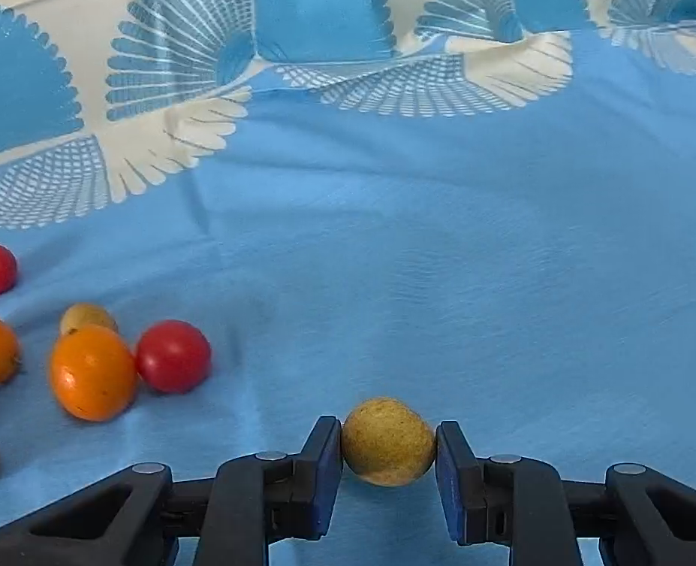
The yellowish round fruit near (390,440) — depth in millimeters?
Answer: 130 millimeters.
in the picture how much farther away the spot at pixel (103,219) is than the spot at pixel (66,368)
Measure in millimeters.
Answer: 125 millimeters.
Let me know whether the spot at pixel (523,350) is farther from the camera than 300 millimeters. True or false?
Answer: False.
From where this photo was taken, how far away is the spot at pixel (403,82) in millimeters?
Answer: 430 millimeters.
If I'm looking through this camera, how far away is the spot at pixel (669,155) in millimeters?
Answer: 323 millimeters.
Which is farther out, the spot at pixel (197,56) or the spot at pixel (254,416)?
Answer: The spot at pixel (197,56).
